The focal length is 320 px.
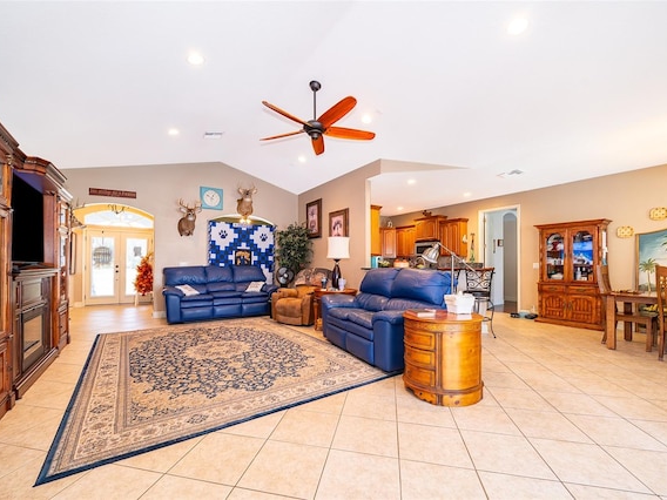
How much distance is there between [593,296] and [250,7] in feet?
20.1

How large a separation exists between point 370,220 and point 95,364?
4.09m

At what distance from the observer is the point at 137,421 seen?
216cm

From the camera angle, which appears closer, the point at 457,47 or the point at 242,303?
the point at 457,47

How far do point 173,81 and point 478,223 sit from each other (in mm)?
6415

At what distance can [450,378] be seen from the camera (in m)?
2.43

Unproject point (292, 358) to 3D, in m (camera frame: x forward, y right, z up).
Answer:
(3.52, -0.45, -1.20)

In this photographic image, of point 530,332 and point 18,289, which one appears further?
point 530,332

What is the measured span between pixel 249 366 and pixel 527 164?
4.88 metres

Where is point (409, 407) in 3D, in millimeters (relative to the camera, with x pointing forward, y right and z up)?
(2410, 562, -1180)

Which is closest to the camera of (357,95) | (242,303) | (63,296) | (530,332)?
(357,95)

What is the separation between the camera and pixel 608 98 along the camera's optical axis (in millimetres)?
3135

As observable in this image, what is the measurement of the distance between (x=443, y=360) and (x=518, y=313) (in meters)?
4.74

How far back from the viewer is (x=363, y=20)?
2.58 m

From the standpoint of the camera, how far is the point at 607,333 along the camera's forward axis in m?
4.05

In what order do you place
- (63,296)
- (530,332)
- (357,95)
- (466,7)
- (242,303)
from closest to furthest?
(466,7) → (357,95) → (63,296) → (530,332) → (242,303)

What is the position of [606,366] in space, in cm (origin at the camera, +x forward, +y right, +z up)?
(336, 280, -120)

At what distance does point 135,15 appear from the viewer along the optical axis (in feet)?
7.65

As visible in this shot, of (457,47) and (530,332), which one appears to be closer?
(457,47)

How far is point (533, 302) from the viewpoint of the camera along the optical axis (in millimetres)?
6311

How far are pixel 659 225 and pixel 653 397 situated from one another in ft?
11.7

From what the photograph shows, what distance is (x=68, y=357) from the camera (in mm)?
3592

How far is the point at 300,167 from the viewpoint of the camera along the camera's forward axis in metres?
6.04
